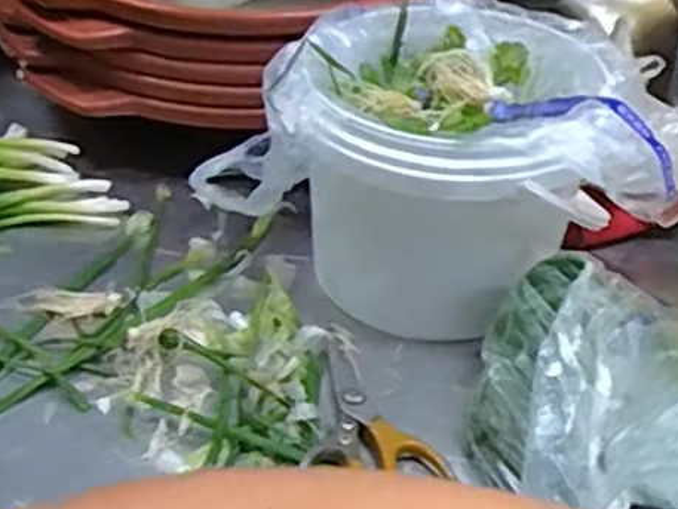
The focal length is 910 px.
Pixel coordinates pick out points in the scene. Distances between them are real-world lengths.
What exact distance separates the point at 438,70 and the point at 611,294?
205 millimetres

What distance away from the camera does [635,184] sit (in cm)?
53.1

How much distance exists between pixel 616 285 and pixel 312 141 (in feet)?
0.646

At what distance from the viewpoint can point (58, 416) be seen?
0.545 m

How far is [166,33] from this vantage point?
69.8 cm

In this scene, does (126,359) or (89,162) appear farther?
(89,162)

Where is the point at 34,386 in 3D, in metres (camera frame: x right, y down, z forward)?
(-0.192, 0.083, 0.561)

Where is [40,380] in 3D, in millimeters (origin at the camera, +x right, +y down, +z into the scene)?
(-189, 80, 563)

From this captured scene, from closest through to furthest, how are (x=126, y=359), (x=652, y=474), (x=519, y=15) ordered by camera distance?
(x=652, y=474) → (x=126, y=359) → (x=519, y=15)

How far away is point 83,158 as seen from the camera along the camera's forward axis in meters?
0.757

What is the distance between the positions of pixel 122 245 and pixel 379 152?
247 mm

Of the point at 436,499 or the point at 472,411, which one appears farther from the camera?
the point at 472,411

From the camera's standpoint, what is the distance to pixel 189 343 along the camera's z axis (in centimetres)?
57.9

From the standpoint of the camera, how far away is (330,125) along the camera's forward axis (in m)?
0.548

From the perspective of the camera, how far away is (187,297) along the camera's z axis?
0.635m

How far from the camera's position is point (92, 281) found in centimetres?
65.0

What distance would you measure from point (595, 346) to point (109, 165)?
0.450 meters

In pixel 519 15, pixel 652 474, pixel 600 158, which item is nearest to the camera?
pixel 652 474

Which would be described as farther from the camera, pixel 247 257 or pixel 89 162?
pixel 89 162

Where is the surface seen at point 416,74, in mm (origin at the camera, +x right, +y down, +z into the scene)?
(51, -119, 621)

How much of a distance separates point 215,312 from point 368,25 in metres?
0.225

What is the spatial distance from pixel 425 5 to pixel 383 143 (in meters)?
0.177

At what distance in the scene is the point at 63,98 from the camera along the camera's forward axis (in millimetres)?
742
